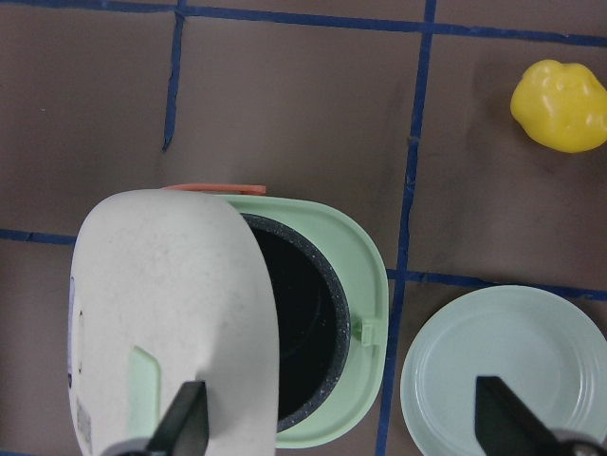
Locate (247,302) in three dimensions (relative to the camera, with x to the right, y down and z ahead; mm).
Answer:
(-22, 28, 158)

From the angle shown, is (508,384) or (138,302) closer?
(138,302)

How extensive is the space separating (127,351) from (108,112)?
335 millimetres

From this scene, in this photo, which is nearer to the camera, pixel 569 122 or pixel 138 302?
pixel 138 302

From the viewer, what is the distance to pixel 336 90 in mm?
429

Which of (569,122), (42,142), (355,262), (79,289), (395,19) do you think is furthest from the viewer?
(42,142)

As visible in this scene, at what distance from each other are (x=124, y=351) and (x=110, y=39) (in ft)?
1.219

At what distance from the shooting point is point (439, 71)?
421mm

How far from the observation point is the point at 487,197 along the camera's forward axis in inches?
16.68

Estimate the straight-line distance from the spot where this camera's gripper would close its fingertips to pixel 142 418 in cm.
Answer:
8.0

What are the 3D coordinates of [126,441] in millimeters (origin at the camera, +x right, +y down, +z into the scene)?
(-76, 90, 182)

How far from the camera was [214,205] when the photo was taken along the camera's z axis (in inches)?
7.08

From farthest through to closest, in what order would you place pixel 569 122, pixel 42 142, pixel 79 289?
1. pixel 42 142
2. pixel 569 122
3. pixel 79 289

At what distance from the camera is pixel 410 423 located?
1.374 feet

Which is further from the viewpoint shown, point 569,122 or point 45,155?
point 45,155

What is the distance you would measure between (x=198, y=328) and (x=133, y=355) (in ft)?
0.150

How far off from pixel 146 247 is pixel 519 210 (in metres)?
0.365

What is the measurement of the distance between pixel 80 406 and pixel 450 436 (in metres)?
0.348

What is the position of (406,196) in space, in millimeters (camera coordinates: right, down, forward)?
(95, -28, 429)

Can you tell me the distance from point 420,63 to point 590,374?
33.8 cm

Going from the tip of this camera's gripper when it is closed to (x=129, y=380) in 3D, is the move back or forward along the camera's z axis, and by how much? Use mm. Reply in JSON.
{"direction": "forward", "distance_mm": 23}

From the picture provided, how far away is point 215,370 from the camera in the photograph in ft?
0.490

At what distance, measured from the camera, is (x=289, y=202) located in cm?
27.2

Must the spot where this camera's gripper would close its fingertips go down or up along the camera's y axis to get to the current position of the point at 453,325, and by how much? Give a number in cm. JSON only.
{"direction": "down", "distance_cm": 3.5}

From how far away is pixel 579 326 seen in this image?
0.406m

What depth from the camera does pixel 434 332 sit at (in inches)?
16.30

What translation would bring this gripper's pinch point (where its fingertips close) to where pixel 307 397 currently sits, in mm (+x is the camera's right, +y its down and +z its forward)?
(-12, 44, 104)
